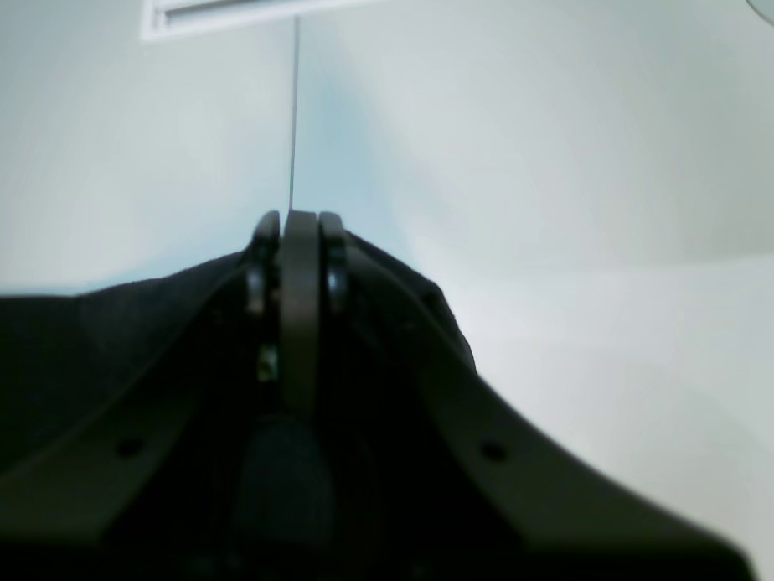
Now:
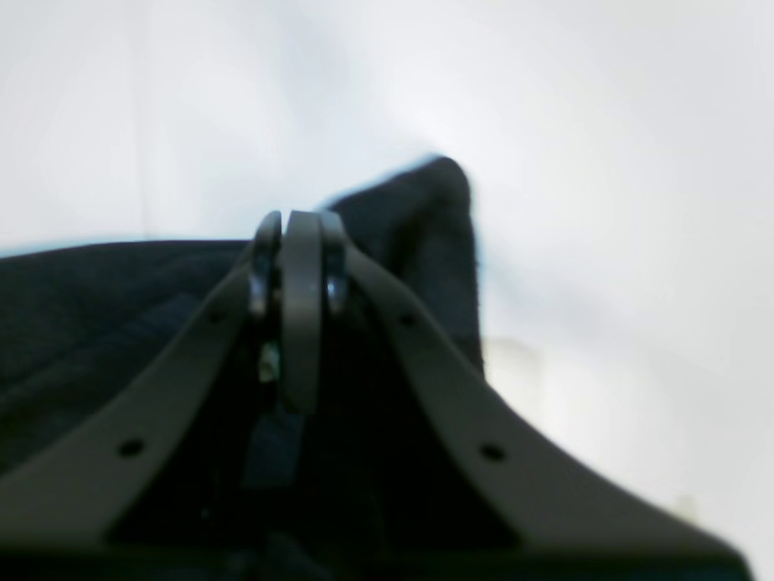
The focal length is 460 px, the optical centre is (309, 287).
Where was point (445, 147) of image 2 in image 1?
out of view
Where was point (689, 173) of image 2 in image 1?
out of view
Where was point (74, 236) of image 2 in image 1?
out of view
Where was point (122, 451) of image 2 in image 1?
on the gripper
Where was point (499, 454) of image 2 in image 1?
on the gripper
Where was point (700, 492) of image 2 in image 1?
out of view
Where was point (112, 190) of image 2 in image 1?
out of view
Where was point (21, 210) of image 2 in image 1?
out of view
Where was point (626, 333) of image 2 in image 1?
out of view
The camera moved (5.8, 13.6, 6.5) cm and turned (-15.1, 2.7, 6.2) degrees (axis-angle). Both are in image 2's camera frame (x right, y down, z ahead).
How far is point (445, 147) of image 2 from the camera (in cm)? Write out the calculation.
Match in image 1: out of view, so can't triangulate
Estimated depth ~ 16.3 cm
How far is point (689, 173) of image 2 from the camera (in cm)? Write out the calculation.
Match in image 1: out of view, so can't triangulate
Estimated depth ~ 14.7 cm
